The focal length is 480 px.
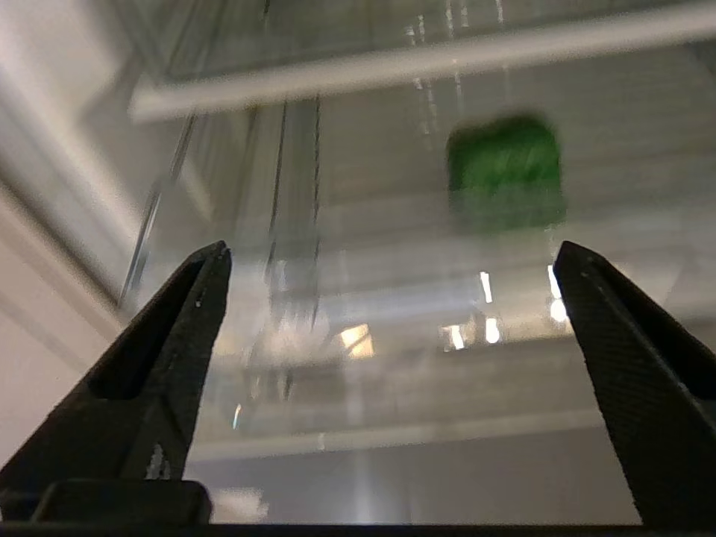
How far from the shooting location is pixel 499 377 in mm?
345

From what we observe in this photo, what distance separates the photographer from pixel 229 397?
0.357 metres

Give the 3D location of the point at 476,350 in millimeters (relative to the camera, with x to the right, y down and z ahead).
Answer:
(87, 60, 356)

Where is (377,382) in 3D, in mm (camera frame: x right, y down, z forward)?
(14, 84, 353)

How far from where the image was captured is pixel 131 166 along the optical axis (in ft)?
0.832

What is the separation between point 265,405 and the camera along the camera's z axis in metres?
0.350

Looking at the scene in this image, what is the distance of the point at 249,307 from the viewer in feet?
1.133

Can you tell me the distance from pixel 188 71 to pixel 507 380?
11.10 inches

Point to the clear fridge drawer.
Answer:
(398,388)

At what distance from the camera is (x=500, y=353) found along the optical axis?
35.3cm

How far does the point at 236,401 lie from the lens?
13.93 inches

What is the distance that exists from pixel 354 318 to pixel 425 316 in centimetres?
5.1

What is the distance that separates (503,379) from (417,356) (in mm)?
63

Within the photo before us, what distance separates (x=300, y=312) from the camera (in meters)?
0.348
